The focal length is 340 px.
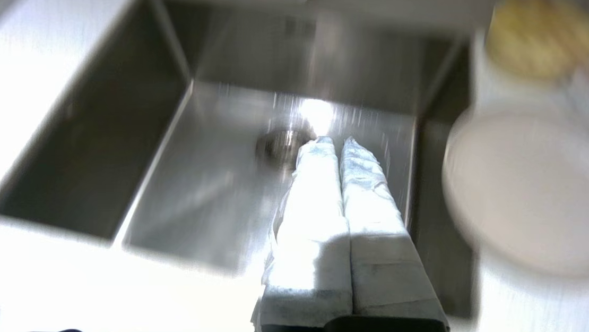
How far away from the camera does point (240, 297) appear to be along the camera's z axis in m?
0.31

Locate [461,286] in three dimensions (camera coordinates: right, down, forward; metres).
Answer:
(0.168, 0.121, 0.336)

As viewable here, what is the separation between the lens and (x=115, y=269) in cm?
32.3

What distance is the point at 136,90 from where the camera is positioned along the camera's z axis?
561 mm

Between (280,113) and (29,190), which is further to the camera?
(280,113)

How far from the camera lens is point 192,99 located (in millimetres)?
696

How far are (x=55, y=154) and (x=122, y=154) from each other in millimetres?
117

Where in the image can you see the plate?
(540, 192)

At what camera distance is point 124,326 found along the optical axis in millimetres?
299

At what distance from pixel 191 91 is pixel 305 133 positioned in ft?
0.83

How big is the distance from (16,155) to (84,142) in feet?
0.28

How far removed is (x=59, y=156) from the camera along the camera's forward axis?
0.44 metres

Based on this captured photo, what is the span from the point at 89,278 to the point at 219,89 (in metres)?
0.46

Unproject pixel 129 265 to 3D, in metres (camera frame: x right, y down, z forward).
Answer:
(-0.156, 0.094, 0.325)

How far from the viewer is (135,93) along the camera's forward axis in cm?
56.2

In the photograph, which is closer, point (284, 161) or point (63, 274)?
point (63, 274)

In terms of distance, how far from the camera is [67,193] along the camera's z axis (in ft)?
1.50

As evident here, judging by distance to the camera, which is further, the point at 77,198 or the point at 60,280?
the point at 77,198
